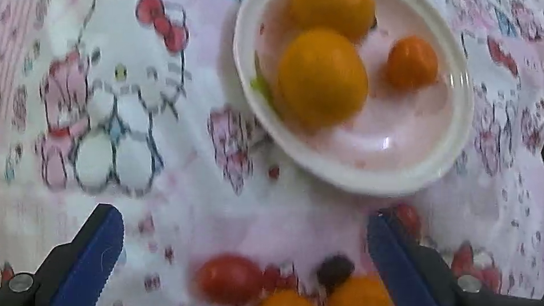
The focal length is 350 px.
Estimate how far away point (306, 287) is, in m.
0.202
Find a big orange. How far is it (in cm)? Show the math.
Position in the image: (322, 78)
Edge pixels: (311, 30), (330, 125)
Apparent span = sqrt((330 - 311)**2 + (125 - 30)**2) = 97 px
Real span ~ 6.0 cm
Depth = focal length * real span / apparent span = 350 * 6.0 / 97 = 21.6 cm
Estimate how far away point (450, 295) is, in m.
0.064
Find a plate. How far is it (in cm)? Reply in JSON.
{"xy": [405, 140], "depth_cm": 24.9}
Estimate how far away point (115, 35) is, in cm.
20.2
